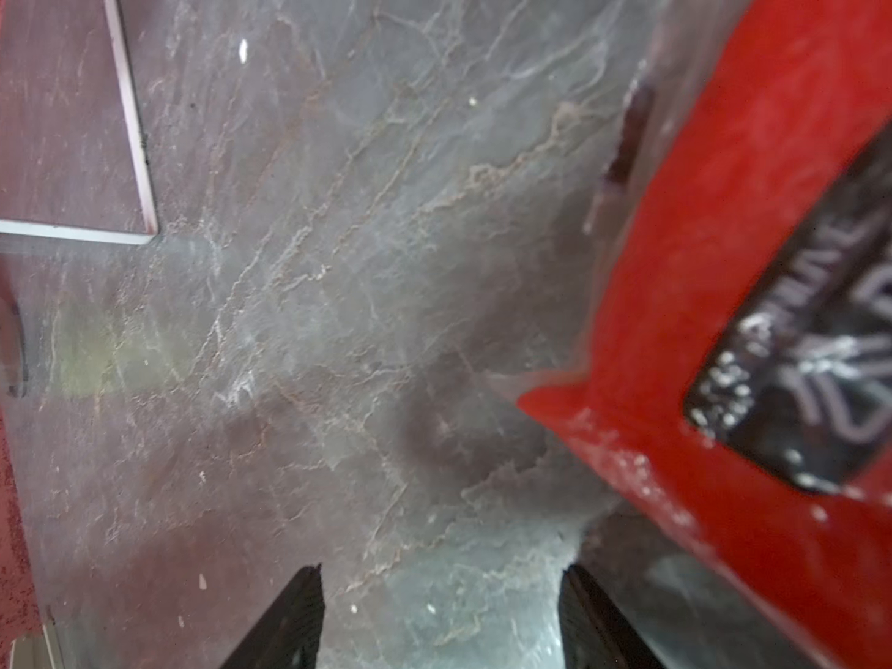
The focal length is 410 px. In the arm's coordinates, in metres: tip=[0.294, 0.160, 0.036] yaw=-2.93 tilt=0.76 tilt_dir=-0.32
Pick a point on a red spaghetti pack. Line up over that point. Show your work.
Red spaghetti pack: pixel (864, 319)
Where the gripper would land: (486, 544)
Gap right in the picture ≈ 0.065 m
Gap up in the picture ≈ 0.060 m
Picture right, in the arm's axes = (cos(yaw), sin(yaw)) = (cos(-2.93), sin(-2.93)) = (-0.978, -0.210)
Picture up, in the arm's axes = (-sin(yaw), cos(yaw)) = (0.210, -0.978)
Move = gap right · picture right + gap up · picture up = 0.065 · (-0.978, -0.210) + 0.060 · (0.210, -0.978) = (-0.051, -0.072) m
New position = tip + move = (0.294, 0.160) + (-0.051, -0.072) = (0.243, 0.088) m
Length of the move = √((-0.051)² + (-0.072)²) = 0.088 m
Lined up already (within 0.02 m)? 0.088 ≥ 0.02, so no
